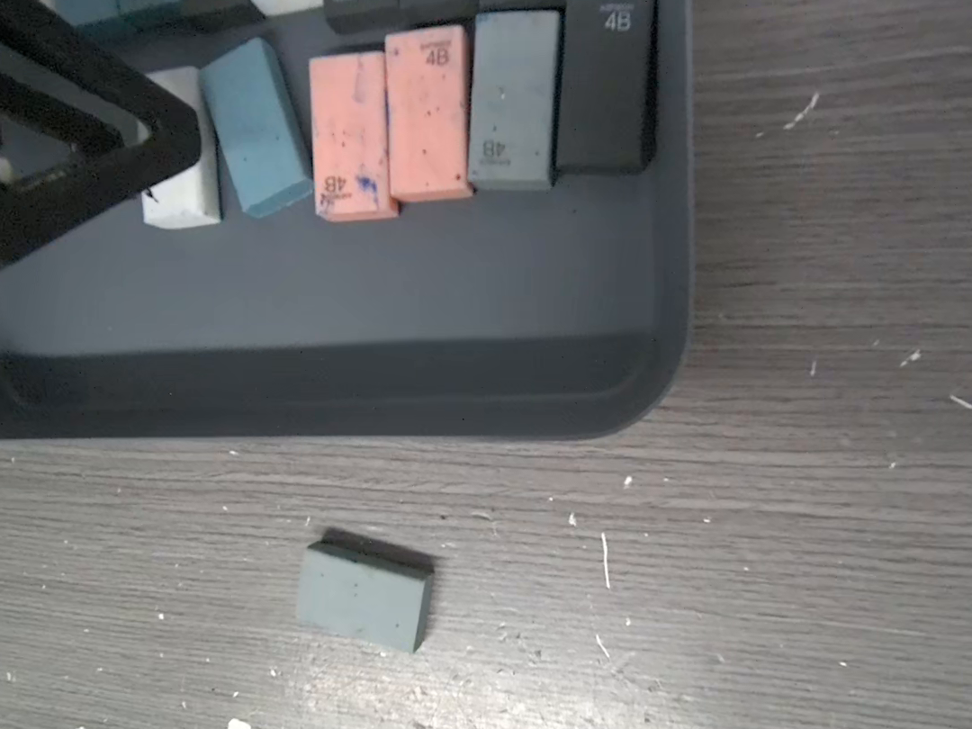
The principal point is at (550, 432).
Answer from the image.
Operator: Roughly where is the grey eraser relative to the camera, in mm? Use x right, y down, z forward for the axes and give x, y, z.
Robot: (-56, 50, 206)
